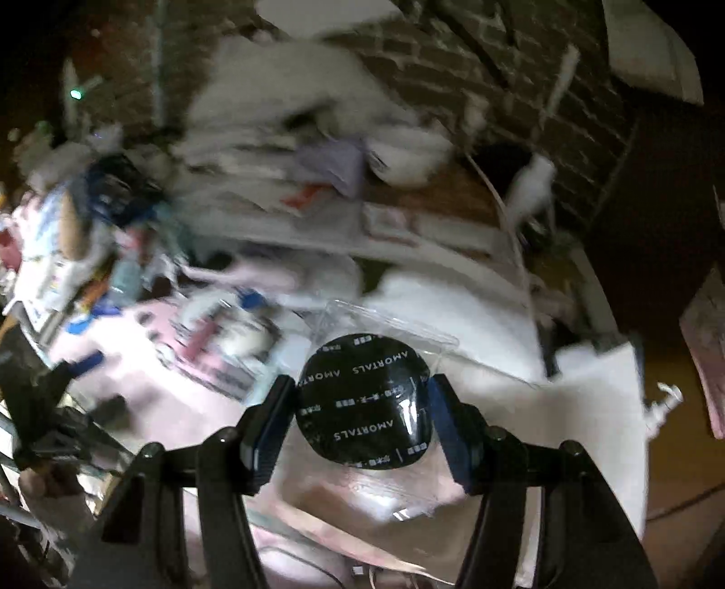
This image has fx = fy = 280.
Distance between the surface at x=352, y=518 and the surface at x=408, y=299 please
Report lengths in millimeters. The distance is about 215 mm.
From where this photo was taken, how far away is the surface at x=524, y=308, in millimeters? Roughly 262 mm from the viewpoint.
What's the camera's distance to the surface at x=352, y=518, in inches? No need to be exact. 8 in or so.
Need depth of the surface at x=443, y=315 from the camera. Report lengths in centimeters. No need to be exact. Looks like 20 cm.
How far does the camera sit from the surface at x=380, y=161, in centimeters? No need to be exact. Around 30 cm.
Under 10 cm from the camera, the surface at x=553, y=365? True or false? false
